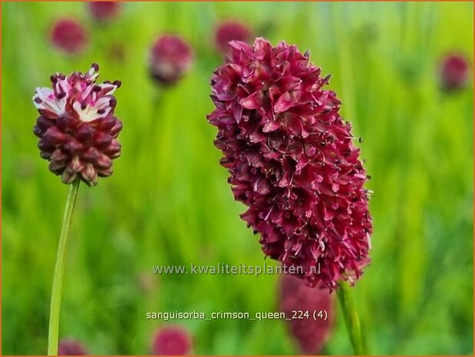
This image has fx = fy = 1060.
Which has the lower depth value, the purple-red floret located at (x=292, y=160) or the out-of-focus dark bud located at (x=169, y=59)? purple-red floret
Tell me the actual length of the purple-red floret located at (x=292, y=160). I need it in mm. 29
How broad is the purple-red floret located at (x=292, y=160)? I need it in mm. 15
